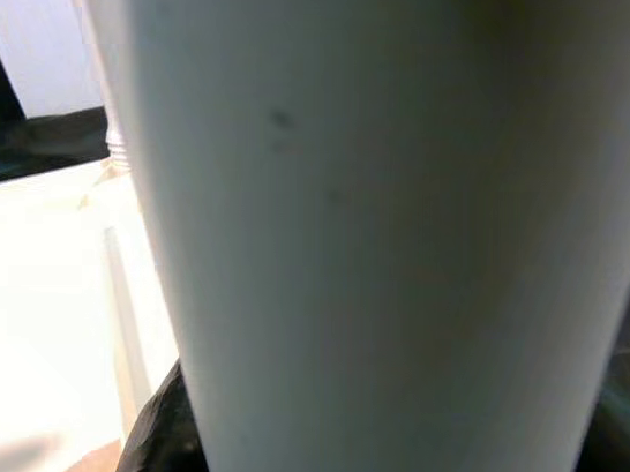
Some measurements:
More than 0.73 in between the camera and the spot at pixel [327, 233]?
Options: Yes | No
Yes
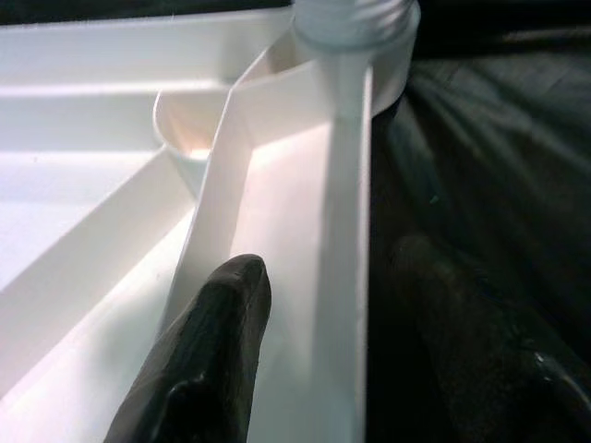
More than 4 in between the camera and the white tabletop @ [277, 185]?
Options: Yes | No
Yes
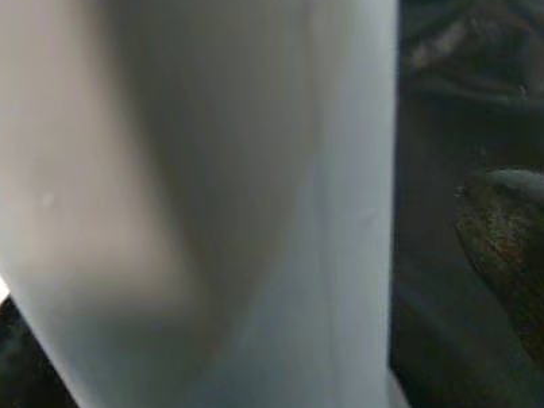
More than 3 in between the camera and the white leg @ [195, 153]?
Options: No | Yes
No
